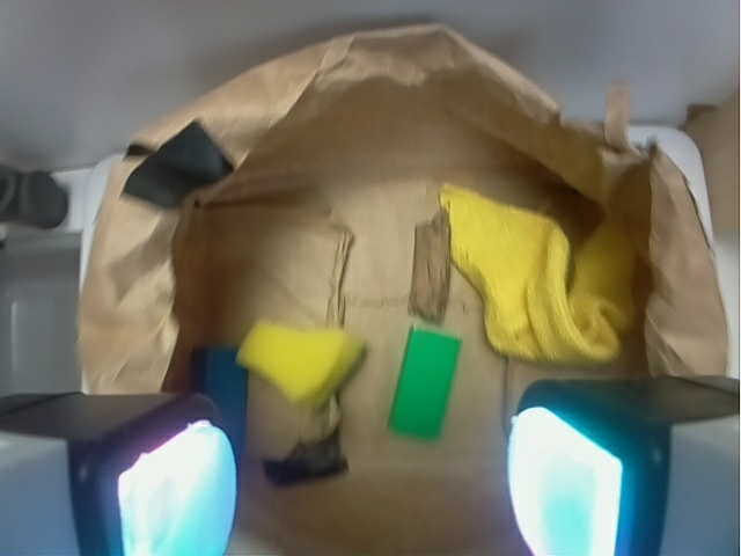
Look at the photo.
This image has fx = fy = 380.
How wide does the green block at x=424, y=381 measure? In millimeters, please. 31 millimeters
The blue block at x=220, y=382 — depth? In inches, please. Its depth is about 8.2 inches.
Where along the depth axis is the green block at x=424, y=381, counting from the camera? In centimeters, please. Depth: 22.1 centimeters.
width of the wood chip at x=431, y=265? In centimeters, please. 2.2 centimeters or so.
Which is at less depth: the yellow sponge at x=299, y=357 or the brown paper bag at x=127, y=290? The brown paper bag is closer to the camera.
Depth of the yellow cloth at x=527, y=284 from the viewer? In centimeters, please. About 20.9 centimeters from the camera.
